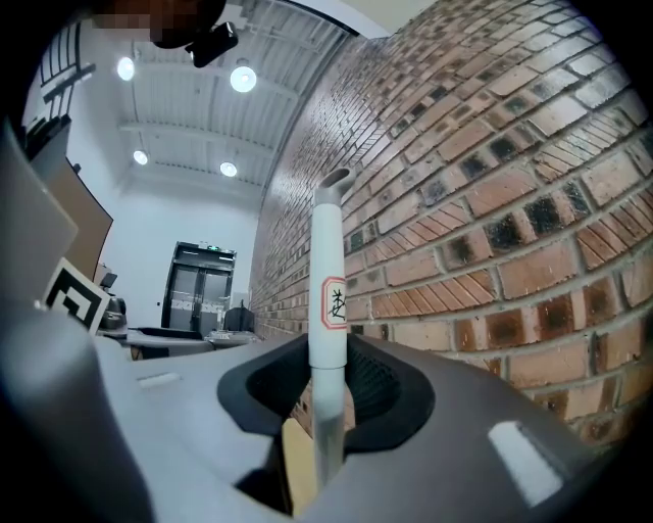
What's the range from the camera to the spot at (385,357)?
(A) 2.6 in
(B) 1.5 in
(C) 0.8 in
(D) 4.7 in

A

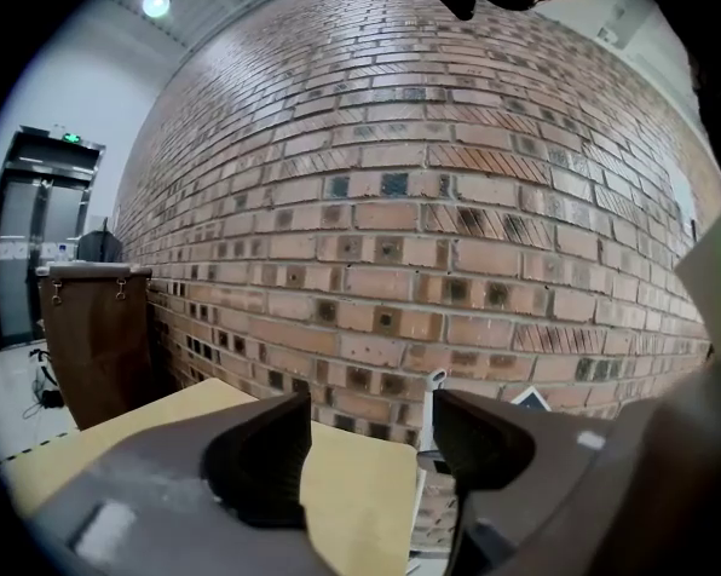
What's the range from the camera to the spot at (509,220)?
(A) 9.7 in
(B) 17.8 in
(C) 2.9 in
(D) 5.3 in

A

